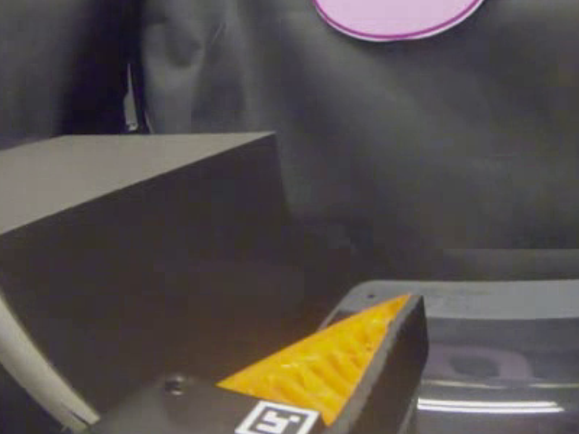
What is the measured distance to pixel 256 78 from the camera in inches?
27.35

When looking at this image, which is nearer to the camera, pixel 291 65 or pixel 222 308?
pixel 222 308

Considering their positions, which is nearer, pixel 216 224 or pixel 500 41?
pixel 216 224

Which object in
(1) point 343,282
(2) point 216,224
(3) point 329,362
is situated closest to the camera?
(3) point 329,362

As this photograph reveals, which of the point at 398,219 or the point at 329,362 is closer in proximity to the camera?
the point at 329,362

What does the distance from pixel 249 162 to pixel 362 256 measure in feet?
1.176

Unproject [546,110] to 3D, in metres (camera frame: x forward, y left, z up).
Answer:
(0.472, -0.292, 0.139)

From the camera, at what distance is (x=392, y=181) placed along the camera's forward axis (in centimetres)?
63.6

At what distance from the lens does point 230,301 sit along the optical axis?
41.0cm

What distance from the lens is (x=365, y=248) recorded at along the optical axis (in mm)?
717

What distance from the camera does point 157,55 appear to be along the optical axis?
72.3 centimetres

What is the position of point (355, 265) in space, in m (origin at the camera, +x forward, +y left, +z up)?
(0.745, -0.099, -0.085)

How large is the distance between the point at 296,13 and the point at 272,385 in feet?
2.032

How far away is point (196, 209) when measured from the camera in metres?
0.367

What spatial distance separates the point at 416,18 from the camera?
0.509m

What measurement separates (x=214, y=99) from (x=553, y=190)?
0.522 m

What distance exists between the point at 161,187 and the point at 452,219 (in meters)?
0.415

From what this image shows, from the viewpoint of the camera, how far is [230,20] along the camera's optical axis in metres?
0.671

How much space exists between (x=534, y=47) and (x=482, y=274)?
360 mm

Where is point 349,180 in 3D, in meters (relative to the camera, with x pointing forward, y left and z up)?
(0.678, -0.087, 0.061)

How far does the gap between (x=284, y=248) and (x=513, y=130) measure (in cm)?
31.0

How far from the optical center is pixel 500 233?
577mm

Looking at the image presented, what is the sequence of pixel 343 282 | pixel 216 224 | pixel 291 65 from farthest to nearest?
pixel 343 282
pixel 291 65
pixel 216 224
